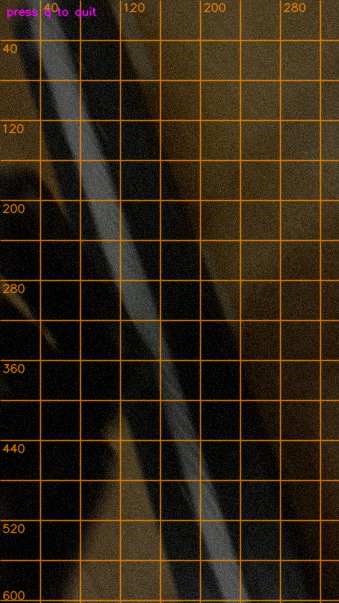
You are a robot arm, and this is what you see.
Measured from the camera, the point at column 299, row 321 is 18.3 cm away.
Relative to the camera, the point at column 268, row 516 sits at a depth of 13.7 cm.
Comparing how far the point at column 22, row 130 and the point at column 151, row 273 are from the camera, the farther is the point at column 22, row 130.
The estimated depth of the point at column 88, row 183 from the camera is 18.7 cm.
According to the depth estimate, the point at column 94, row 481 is 11.2 cm from the camera.
